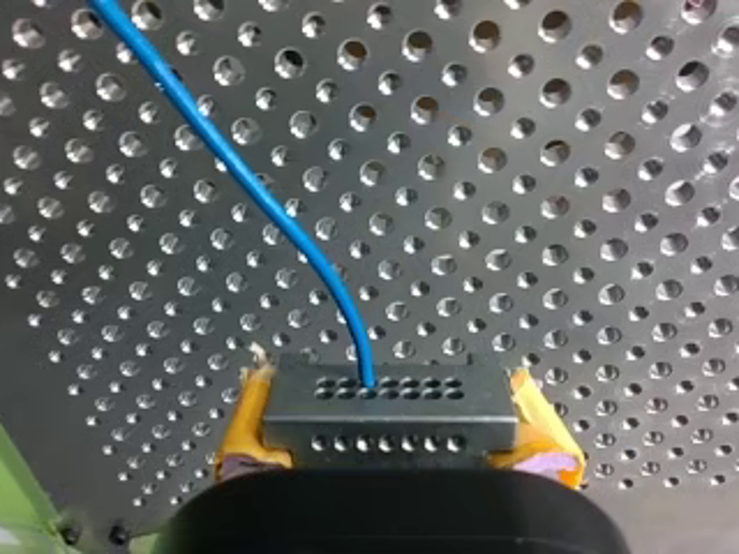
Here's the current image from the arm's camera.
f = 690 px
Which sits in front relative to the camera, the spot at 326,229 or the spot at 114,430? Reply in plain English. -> The closer one is the spot at 326,229.
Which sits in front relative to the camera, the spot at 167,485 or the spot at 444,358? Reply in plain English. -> The closer one is the spot at 444,358.
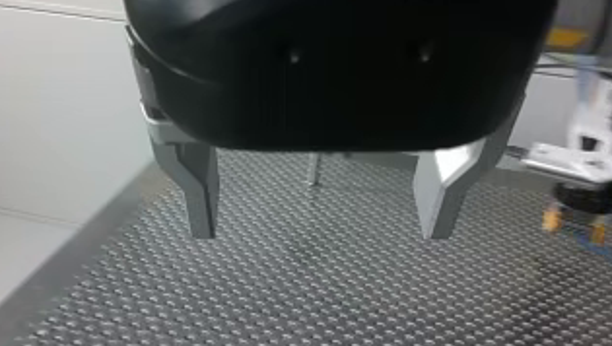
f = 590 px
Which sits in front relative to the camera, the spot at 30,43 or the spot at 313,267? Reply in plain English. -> The closer one is the spot at 313,267.
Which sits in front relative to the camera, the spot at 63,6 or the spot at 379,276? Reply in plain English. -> The closer one is the spot at 379,276.
